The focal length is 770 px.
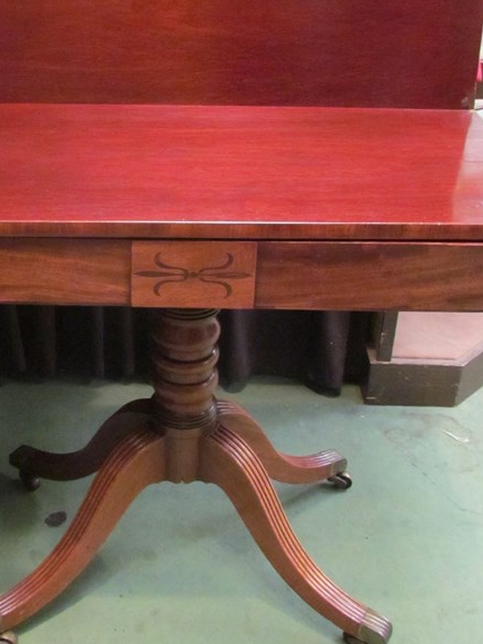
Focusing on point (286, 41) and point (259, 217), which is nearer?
point (259, 217)

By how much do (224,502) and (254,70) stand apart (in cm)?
77

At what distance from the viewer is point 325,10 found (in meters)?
1.05

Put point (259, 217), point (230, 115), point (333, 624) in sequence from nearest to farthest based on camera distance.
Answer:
point (259, 217)
point (230, 115)
point (333, 624)

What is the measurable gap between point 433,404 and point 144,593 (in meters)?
0.77

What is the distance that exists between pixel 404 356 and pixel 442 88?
2.34 feet

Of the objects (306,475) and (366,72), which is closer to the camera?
(366,72)

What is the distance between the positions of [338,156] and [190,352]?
1.17ft

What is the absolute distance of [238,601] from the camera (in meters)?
1.23

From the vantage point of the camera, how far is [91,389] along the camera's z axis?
1688 millimetres

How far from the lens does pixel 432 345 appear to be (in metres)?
1.71

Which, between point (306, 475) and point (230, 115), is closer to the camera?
point (230, 115)

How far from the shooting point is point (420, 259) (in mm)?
747

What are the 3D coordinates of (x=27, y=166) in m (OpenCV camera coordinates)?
(-0.23, -0.17, 0.79)

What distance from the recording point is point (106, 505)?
3.70ft

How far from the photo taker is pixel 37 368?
1678 millimetres

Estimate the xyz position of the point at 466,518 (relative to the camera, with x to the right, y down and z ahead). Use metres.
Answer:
(0.39, 0.34, 1.42)

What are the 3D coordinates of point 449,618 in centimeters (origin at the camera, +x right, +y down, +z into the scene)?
(31, 45, 124)

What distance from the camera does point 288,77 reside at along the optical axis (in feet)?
3.52

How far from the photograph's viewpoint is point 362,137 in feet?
3.08

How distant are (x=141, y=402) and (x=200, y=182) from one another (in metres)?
0.53

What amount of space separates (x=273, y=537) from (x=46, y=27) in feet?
2.61

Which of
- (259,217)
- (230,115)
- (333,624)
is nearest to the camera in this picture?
(259,217)
